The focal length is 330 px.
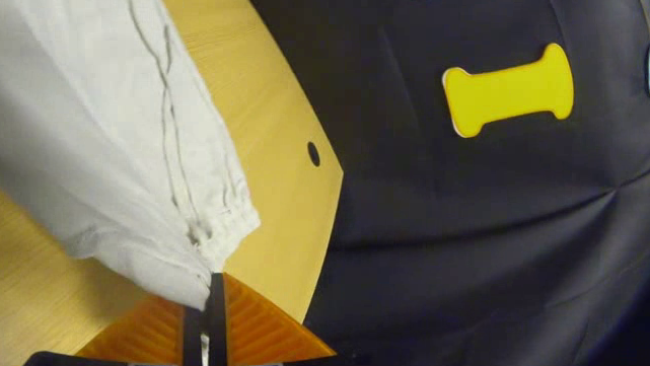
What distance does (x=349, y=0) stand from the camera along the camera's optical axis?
18.38 inches

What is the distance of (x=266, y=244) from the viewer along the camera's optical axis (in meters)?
0.410

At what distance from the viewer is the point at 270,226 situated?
0.427 meters

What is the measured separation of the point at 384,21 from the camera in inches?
18.89

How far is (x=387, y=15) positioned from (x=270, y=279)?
481 mm

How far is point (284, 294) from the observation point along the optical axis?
1.412 feet

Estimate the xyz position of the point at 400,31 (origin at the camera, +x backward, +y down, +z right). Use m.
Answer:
(-0.486, -0.269, 0.146)

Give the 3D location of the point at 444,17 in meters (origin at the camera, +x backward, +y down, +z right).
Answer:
(-0.445, -0.277, 0.222)

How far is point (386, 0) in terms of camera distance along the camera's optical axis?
450 millimetres

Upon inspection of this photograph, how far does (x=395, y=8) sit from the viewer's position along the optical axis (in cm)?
45.6

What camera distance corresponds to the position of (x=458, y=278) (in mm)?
710

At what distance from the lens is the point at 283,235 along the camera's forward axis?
1.507 ft

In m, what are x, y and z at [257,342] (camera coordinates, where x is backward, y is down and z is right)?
(-0.095, 0.060, -0.017)
